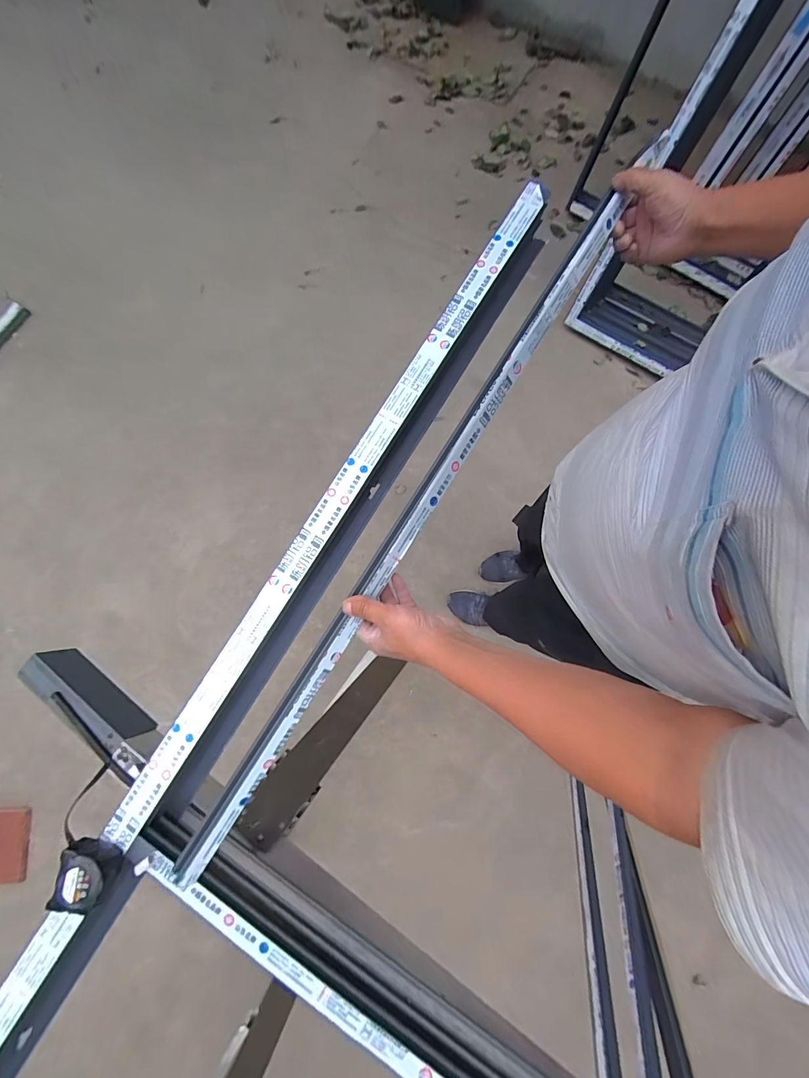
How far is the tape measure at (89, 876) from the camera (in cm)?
48.9
